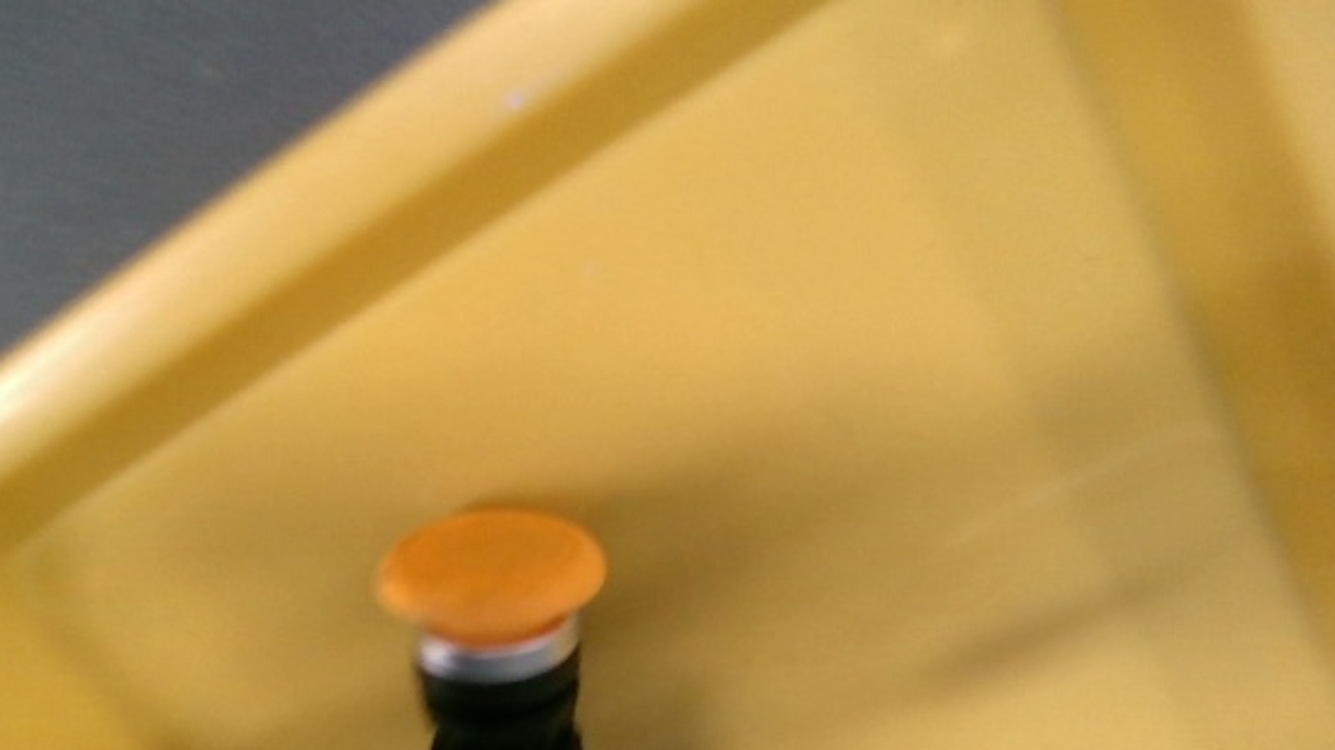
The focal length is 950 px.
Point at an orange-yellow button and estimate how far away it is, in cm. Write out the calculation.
Location: (481, 578)
Opposite edges: (378, 578), (602, 578)
Apparent size = 602 − 378 = 224 px
True size ≈ 3.8 cm
Distance from the camera = focal length × true size / apparent size = 950 × 3.8 / 224 = 16.1 cm
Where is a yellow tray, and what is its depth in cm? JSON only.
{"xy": [866, 256], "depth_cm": 16.5}
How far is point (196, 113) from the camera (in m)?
0.161
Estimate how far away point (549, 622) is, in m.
0.152
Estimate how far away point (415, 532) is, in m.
0.183
